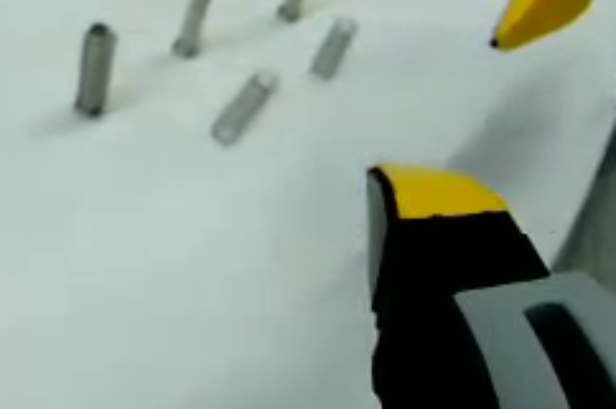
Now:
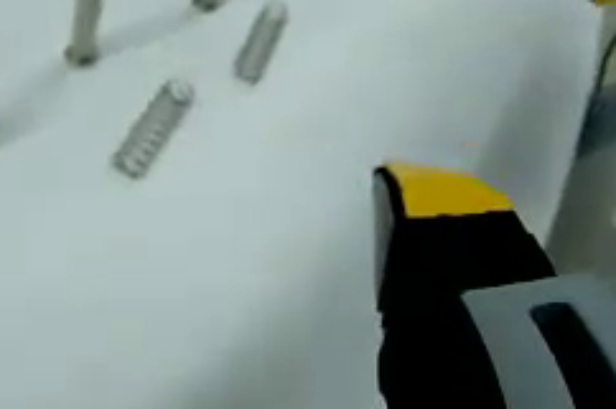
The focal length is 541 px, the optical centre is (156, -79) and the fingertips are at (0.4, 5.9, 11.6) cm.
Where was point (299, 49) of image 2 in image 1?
[366, 55]
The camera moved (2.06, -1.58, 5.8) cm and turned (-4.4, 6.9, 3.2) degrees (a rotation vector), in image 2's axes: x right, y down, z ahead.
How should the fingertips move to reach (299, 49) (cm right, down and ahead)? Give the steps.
Match in image 1: (366, 55)
Lens distortion: too large to triangulate
Depth ≈ 29.2 cm
Right of the camera ≈ 8.1 cm
Down from the camera ≈ 7.3 cm
Offset = (right, down, depth) − fingertips = (8.1, 7.3, 29.2) − (0.4, 5.9, 11.6) = (7.7, 1.4, 17.6) cm
Between the fingers? no
